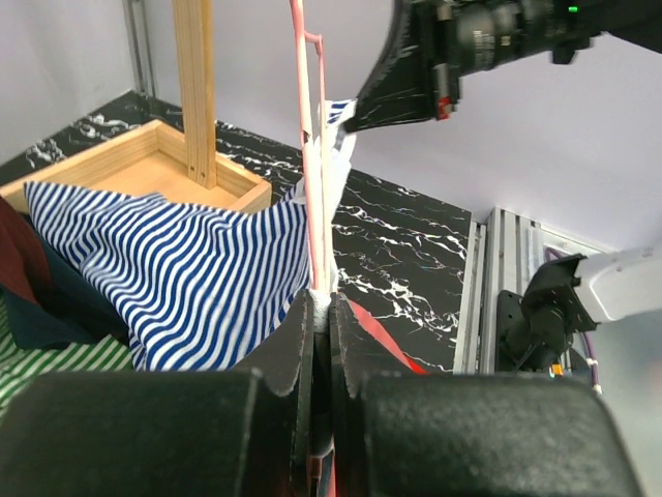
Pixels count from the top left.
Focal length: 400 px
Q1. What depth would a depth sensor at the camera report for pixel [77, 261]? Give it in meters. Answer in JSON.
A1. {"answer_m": 0.385}

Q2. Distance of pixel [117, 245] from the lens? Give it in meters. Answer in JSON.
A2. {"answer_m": 0.374}

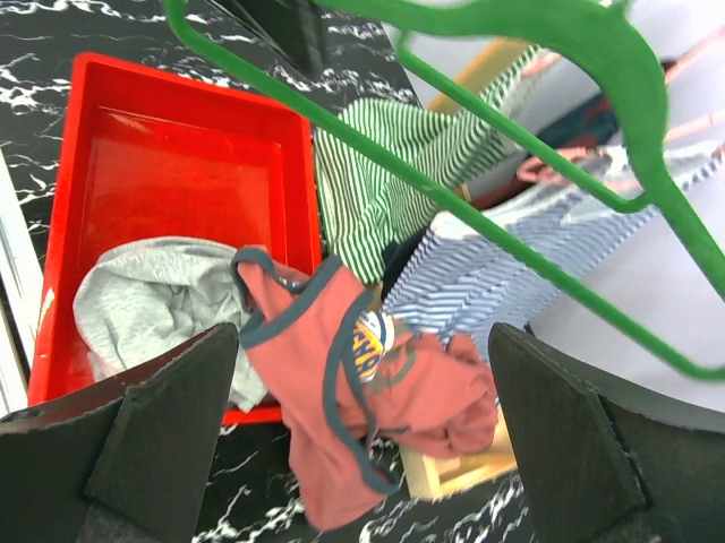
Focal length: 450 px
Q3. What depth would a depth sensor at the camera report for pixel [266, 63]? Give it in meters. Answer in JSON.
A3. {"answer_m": 0.748}

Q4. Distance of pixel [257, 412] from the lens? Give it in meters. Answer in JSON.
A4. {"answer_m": 0.472}

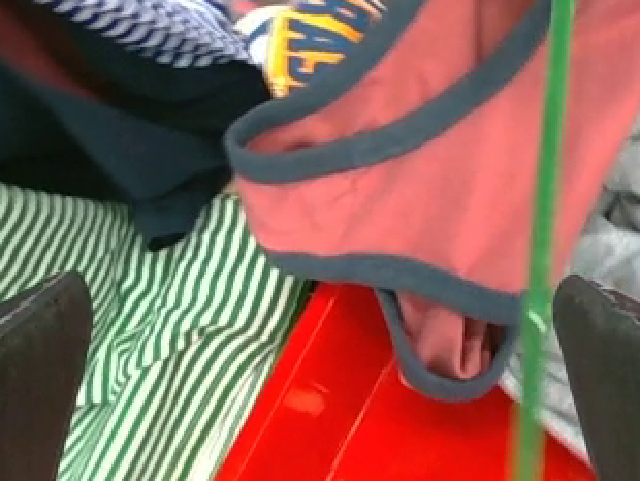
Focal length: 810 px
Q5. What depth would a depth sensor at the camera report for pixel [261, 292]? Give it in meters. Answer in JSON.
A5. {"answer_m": 0.472}

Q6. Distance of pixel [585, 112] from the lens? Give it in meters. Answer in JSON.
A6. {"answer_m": 0.334}

